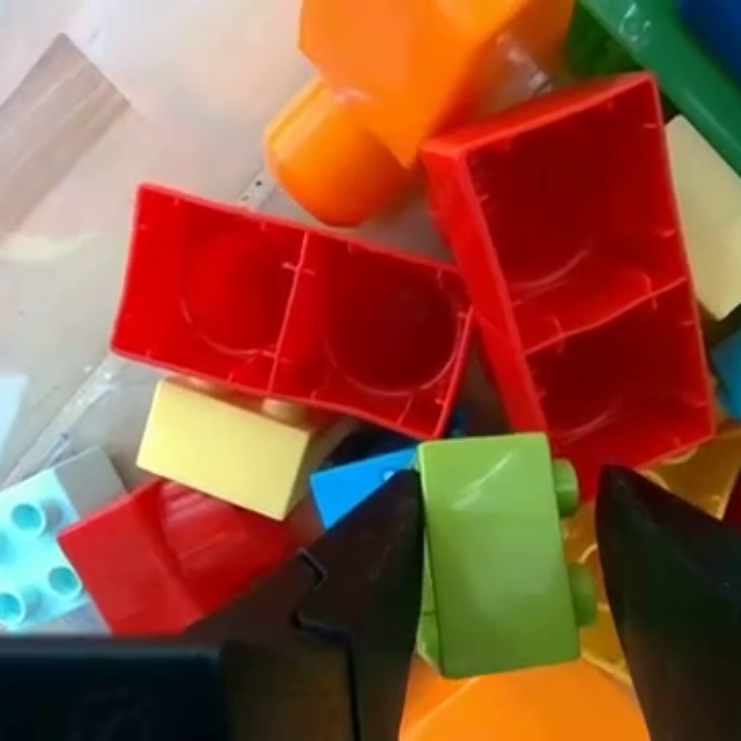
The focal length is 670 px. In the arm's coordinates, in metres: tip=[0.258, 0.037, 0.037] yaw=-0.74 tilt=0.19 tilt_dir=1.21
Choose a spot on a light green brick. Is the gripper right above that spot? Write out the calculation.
Light green brick: at (501, 544)
Where the gripper would land: (516, 493)
Offset right in the picture ≈ -0.002 m
Offset up in the picture ≈ -0.002 m
Picture right, in the arm's axes = (cos(yaw), sin(yaw)) = (cos(-0.74), sin(-0.74)) = (0.738, -0.674)
Picture up, in the arm's axes = (-sin(yaw), cos(yaw)) = (0.674, 0.738)
Move = offset right × picture right + offset up × picture up = -0.002 × (0.738, -0.674) + (-0.002) × (0.674, 0.738) = (-0.003, 0.000) m
Goal = tip + move = (0.258, 0.037) + (-0.003, 0.000) = (0.255, 0.037) m
Distance to move = √((-0.003)² + 0.000²) = 0.003 m
Lined up (within 0.02 m)? 0.003 < 0.02, so yes
